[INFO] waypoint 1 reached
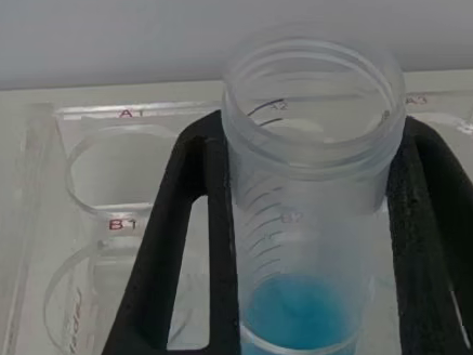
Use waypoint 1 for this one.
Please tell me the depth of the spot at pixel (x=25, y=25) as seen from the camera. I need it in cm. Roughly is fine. 29
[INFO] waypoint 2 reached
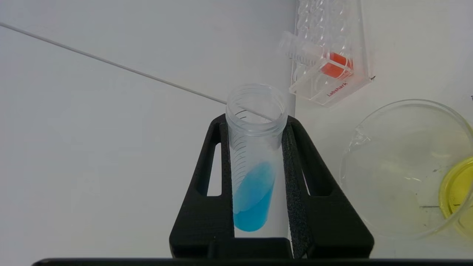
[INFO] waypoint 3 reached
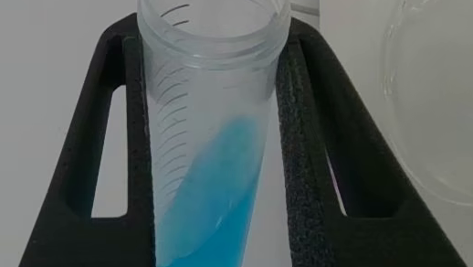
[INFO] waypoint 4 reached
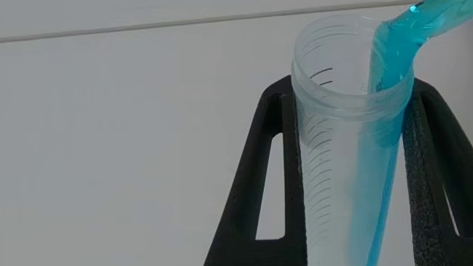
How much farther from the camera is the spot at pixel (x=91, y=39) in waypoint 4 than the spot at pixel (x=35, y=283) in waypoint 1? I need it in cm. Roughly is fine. 21
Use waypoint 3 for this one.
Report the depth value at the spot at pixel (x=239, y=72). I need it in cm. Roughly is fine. 12
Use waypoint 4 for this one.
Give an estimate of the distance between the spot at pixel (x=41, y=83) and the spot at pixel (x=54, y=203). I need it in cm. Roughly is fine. 11
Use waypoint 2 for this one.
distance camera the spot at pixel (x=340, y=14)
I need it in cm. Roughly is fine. 35
